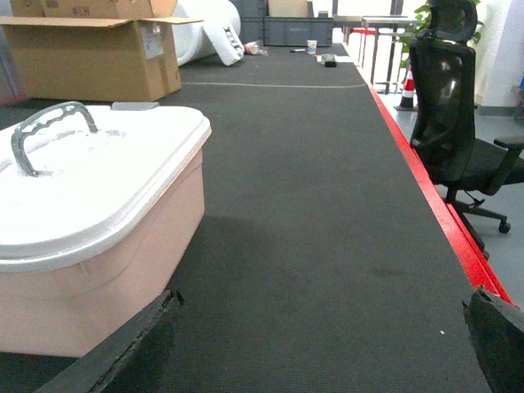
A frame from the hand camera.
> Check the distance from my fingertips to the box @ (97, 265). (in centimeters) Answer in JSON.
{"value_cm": 22.3}
